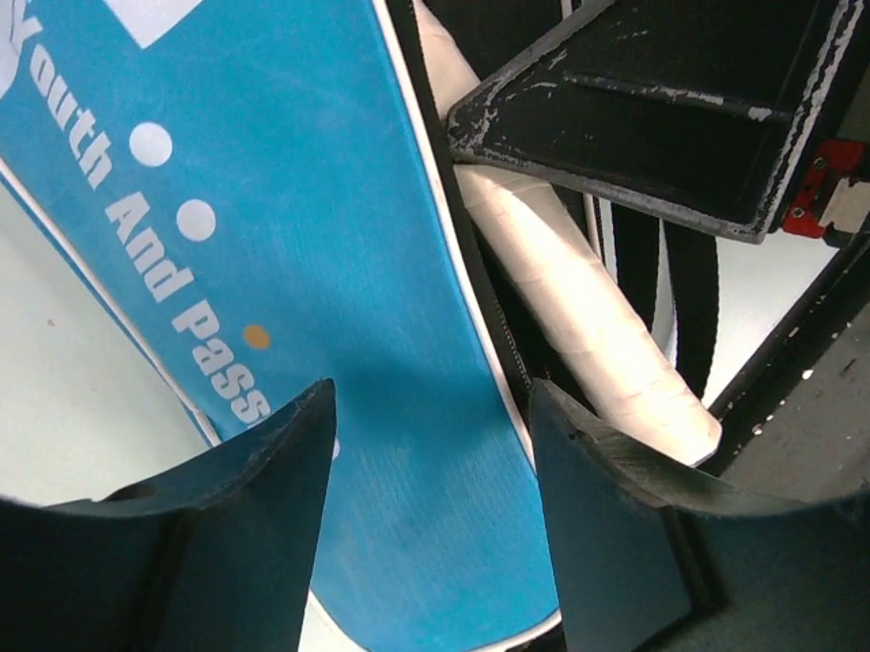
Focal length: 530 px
Q: Sharing only one half of the picture, left or right, which half would mostly show the white tube?
A: left
B: right
A: B
Q: After a horizontal flip of this photo, the gripper would be on which side of the white tube: left or right?
A: left
B: right
A: B
